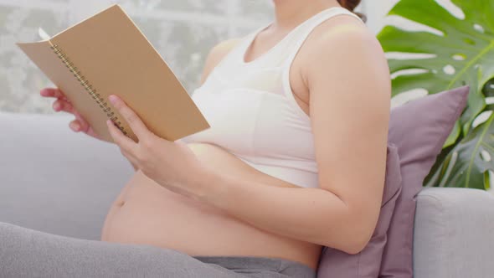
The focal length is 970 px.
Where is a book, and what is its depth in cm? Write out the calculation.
Location: (115, 73)
Edge pixels: (45, 34), (206, 128)
Size in pixels = √((206 − 45)² + (128 − 34)²) = 186 px
Actual size ≈ 24.7 cm
Depth = focal length × actual size / size in pixels = 970 × 24.7 / 186 = 128.8 cm
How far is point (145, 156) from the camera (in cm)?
132.7
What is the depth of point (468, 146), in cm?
186.7
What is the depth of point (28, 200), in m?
1.75
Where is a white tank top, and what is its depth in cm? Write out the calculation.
Location: (263, 107)
Edge pixels: (261, 171), (266, 25)
Size in pixels = √((266 − 261)² + (171 − 25)²) = 146 px
Actual size ≈ 22.1 cm
Depth = focal length × actual size / size in pixels = 970 × 22.1 / 146 = 146.8 cm
